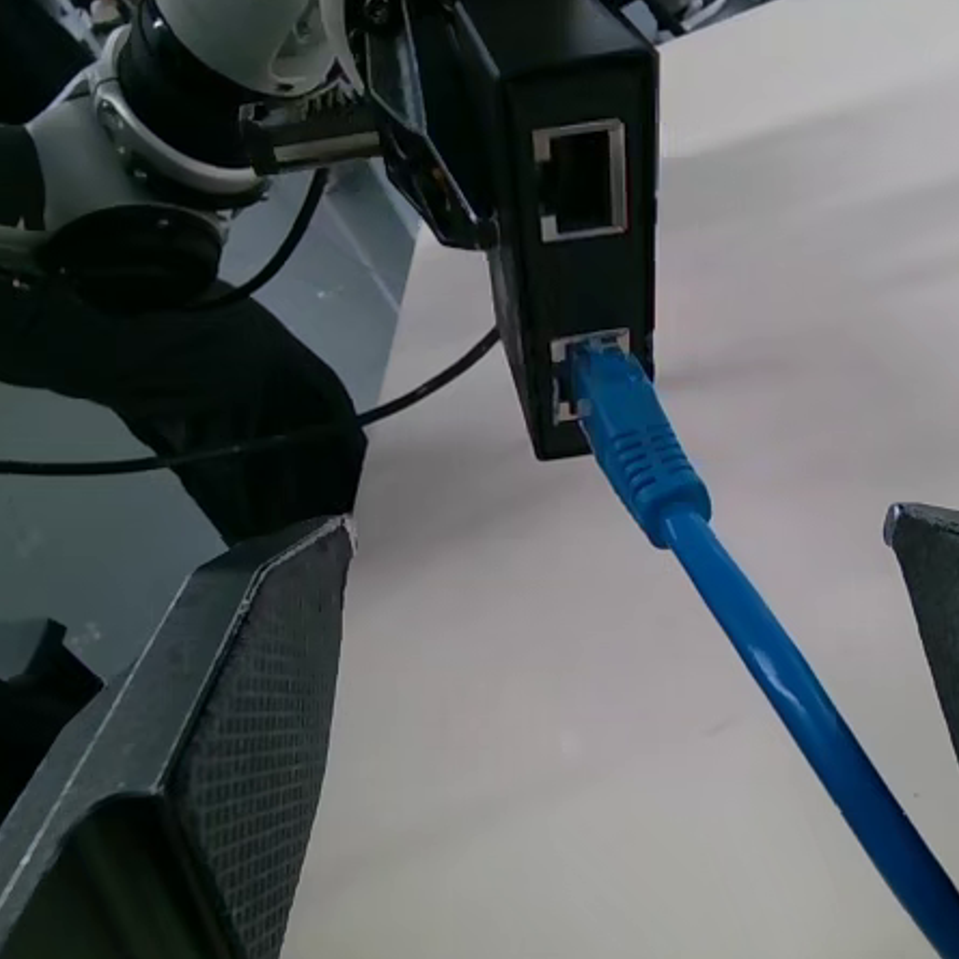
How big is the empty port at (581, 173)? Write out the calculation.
Actual span ≈ 1.5 cm
Opposite edges: (578, 127), (587, 236)
Apparent span = √((587 - 578)² + (236 - 127)²) = 109 px
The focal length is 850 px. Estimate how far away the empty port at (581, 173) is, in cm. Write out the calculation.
Depth = focal length · actual span / apparent span = 850 · 1.5 / 109 = 11.7 cm
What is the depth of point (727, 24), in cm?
49.5
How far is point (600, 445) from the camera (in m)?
0.12
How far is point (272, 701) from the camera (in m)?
0.07
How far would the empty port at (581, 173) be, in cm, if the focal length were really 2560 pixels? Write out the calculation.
Depth = focal length · actual span / apparent span = 2560 · 1.5 / 109 = 35.2 cm
